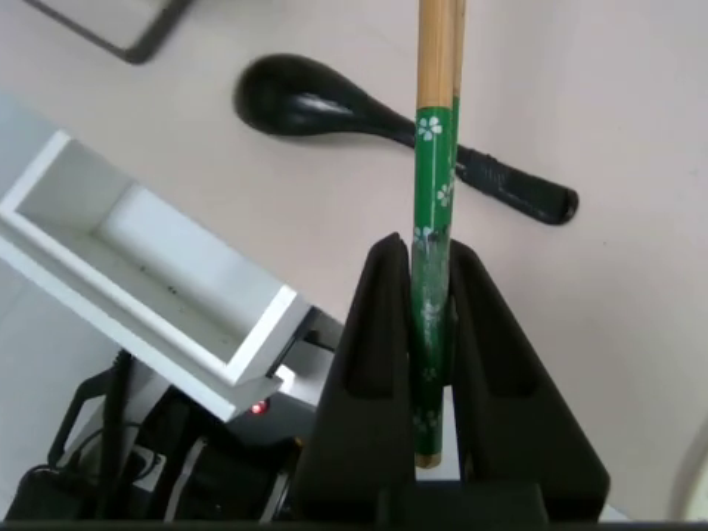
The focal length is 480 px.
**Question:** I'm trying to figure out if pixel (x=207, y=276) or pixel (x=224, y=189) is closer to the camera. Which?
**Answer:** Pixel (x=224, y=189).

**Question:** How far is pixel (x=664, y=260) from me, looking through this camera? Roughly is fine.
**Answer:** ~19 centimetres.

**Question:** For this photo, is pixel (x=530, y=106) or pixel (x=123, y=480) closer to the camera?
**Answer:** Pixel (x=530, y=106).

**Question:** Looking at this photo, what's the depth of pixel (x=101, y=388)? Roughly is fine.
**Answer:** ~78 centimetres.

